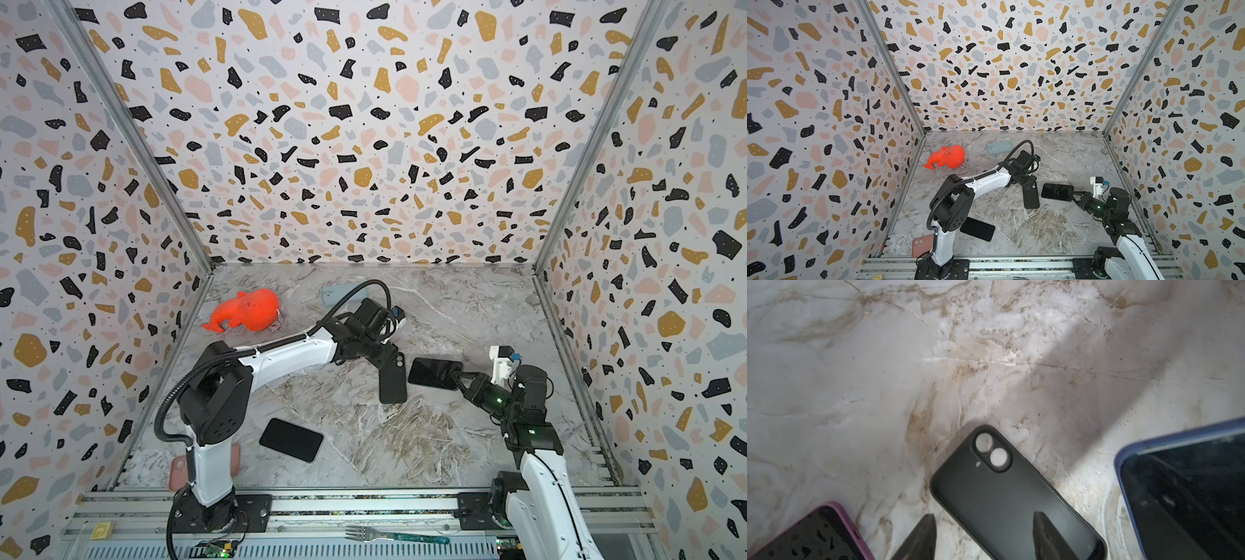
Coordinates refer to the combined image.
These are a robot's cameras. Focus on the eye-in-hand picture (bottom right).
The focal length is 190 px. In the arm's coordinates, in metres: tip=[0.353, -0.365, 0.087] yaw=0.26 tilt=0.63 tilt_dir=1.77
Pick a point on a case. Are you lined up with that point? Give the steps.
Case: pixel (1000, 496)
Where the gripper would land if lowered straight down: (979, 493)
Gap right in the image ≈ 0.018 m
Gap up in the image ≈ -0.003 m
Image right, in the arm's axes = (cos(yaw), sin(yaw)) = (cos(0.26), sin(0.26)) = (0.966, 0.257)
Image up, in the arm's axes = (-sin(yaw), cos(yaw)) = (-0.257, 0.966)
Move = gap right · image right + gap up · image up = 0.018 · (0.966, 0.257) + (-0.003) · (-0.257, 0.966) = (0.018, 0.002) m
Target = tip + move = (0.353, -0.365) + (0.018, 0.002) = (0.371, -0.363) m
Length of the move = √(0.018² + 0.002²) = 0.018 m
Lined up (within 0.02 m)? 0.018 < 0.02, so yes
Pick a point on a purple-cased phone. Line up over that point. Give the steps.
Purple-cased phone: pixel (812, 544)
Where the gripper would land if lowered straight down: (979, 493)
Gap right in the image ≈ -0.131 m
Gap up in the image ≈ -0.033 m
Image right, in the arm's axes = (cos(yaw), sin(yaw)) = (cos(0.26), sin(0.26)) = (0.966, 0.257)
Image up, in the arm's axes = (-sin(yaw), cos(yaw)) = (-0.257, 0.966)
Move = gap right · image right + gap up · image up = -0.131 · (0.966, 0.257) + (-0.033) · (-0.257, 0.966) = (-0.118, -0.066) m
Target = tip + move = (0.353, -0.365) + (-0.118, -0.066) = (0.235, -0.431) m
Length of the move = √((-0.118)² + (-0.066)²) = 0.135 m
Lined up before the move (within 0.02 m)? 0.135 ≥ 0.02, so no
